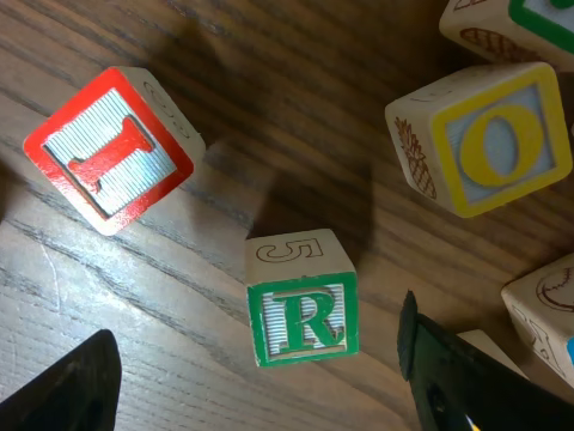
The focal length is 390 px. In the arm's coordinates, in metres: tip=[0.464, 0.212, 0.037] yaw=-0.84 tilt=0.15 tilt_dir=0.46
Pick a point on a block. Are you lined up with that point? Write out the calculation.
Block: pixel (116, 149)
Where the gripper would land: (247, 329)
Error right in the image ~ -0.030 m
Error up in the image ~ 0.050 m
Image right, in the arm's axes = (cos(yaw), sin(yaw)) = (cos(-0.84), sin(-0.84)) = (0.667, -0.745)
Image up, in the arm's axes = (-sin(yaw), cos(yaw)) = (0.745, 0.667)
Move = error right * image right + error up * image up = -0.030 * (0.667, -0.745) + 0.050 * (0.745, 0.667) = (0.017, 0.056) m
Goal = tip + move = (0.464, 0.212) + (0.017, 0.056) = (0.481, 0.268) m
Length of the move = sqrt(0.017**2 + 0.056**2) = 0.059 m
Lined up (within 0.02 m)? 0.059 >= 0.02, so no
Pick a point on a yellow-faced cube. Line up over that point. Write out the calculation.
Yellow-faced cube: pixel (477, 127)
Where the gripper would land: (247, 329)
Error right in the image ~ 0.054 m
Error up in the image ~ 0.055 m
Image right, in the arm's axes = (cos(yaw), sin(yaw)) = (cos(-0.84), sin(-0.84)) = (0.667, -0.745)
Image up, in the arm's axes = (-sin(yaw), cos(yaw)) = (0.745, 0.667)
Move = error right * image right + error up * image up = 0.054 * (0.667, -0.745) + 0.055 * (0.745, 0.667) = (0.077, -0.004) m
Goal = tip + move = (0.464, 0.212) + (0.077, -0.004) = (0.541, 0.208) m
Length of the move = sqrt(0.077**2 + (-0.004)**2) = 0.077 m
Lined up before moving (within 0.02 m)? 0.077 >= 0.02, so no
